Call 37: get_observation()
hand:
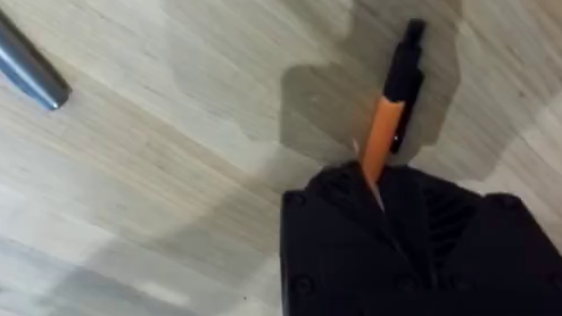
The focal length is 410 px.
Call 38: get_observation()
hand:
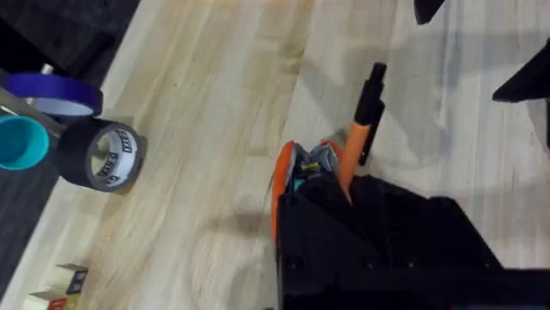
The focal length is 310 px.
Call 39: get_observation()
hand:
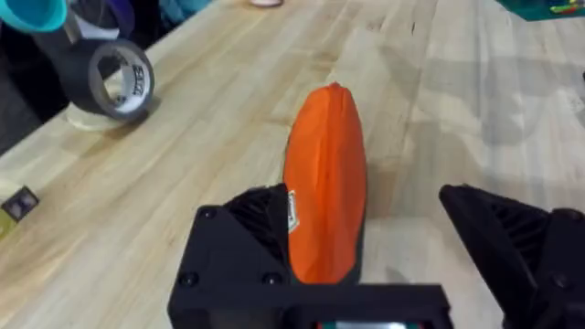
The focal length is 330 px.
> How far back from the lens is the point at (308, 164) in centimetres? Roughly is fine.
28
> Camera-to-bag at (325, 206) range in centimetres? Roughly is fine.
25
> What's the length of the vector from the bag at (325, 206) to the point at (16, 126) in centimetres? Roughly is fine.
127
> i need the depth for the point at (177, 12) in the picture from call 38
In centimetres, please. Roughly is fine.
56
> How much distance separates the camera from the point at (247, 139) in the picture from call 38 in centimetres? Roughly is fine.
48
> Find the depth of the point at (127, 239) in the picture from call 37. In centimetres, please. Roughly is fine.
25
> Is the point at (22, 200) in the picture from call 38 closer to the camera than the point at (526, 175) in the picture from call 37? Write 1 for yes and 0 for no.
0
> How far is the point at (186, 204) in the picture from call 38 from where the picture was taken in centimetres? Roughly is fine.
45
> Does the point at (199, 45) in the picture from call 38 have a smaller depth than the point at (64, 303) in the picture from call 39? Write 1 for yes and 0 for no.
0
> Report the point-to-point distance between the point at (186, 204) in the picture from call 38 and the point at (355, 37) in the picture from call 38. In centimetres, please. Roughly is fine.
39
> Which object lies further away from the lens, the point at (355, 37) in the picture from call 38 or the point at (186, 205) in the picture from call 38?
point at (355, 37) in the picture from call 38
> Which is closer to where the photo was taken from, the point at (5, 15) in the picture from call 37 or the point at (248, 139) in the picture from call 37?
point at (5, 15) in the picture from call 37
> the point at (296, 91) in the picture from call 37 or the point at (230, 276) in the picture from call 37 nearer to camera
point at (296, 91) in the picture from call 37
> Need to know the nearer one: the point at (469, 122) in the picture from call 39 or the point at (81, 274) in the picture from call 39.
point at (81, 274) in the picture from call 39
